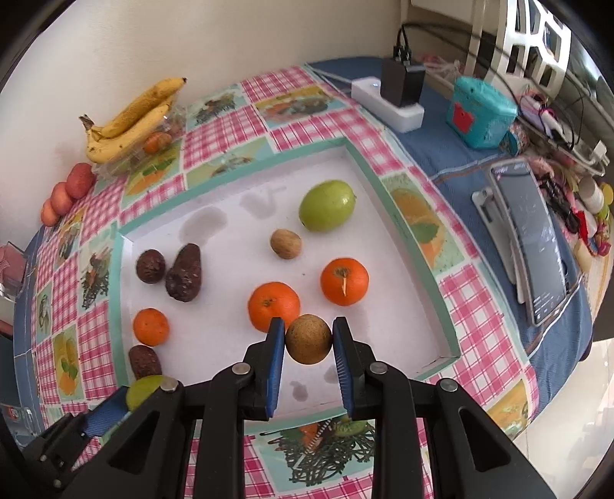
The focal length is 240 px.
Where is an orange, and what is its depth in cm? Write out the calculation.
Pixel: (273, 306)
Opposite edges: (248, 313), (299, 297)
Size in pixels = √((299 − 248)² + (313 − 297)²) = 53 px
Physical size ≈ 3.8 cm
Depth = focal length × physical size / size in pixels = 240 × 3.8 / 53 = 17.2 cm
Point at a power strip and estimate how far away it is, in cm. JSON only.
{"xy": [386, 106], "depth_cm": 24.2}
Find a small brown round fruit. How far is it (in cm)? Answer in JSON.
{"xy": [307, 344], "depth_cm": 11.0}
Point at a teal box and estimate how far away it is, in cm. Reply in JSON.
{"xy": [481, 111], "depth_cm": 18.3}
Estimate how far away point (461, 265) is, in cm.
18.4
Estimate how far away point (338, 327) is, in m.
0.107
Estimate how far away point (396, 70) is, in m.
0.190
